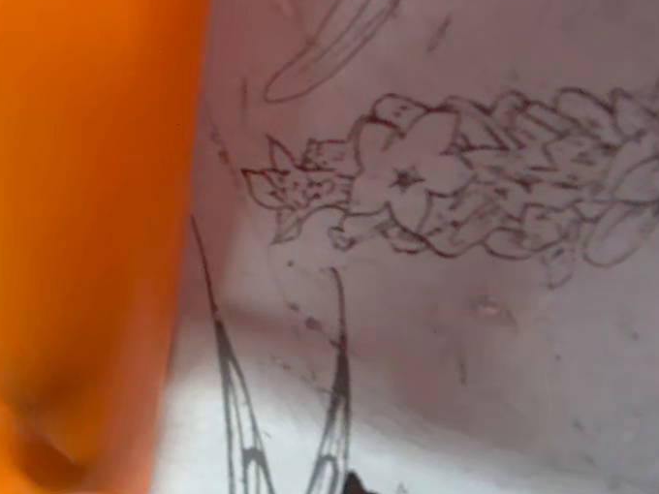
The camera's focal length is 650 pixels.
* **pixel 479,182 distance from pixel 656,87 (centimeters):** 2.5
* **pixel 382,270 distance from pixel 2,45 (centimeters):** 7.2
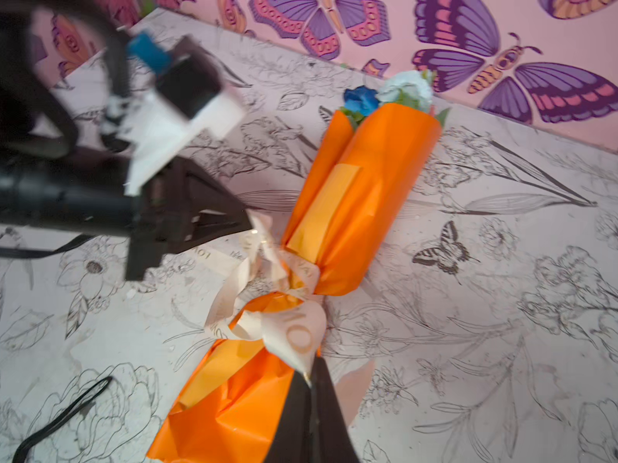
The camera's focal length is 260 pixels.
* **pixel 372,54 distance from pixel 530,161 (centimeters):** 34.4
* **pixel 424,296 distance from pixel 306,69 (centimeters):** 45.9
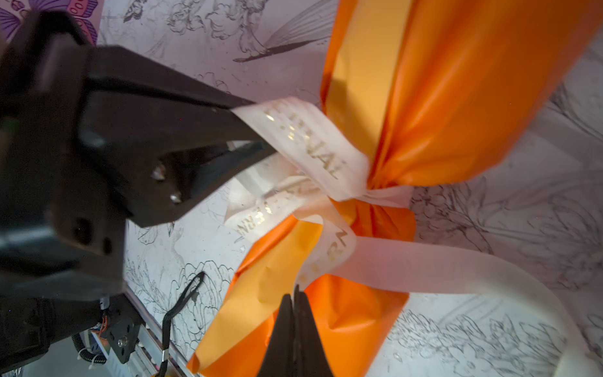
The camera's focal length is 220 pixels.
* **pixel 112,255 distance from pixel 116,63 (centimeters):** 6.7
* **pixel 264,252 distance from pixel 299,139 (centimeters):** 8.1
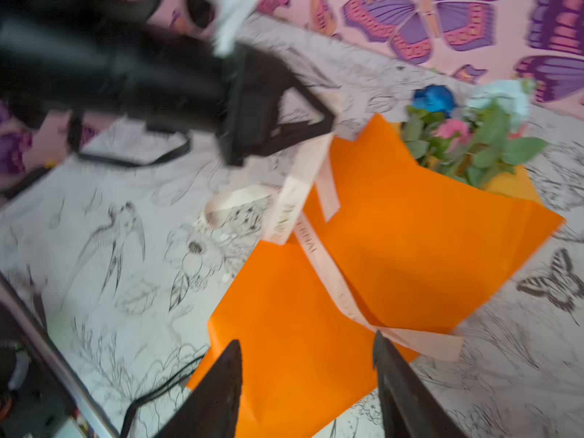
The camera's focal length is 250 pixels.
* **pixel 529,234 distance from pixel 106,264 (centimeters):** 55.4
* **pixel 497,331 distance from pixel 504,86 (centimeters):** 28.9
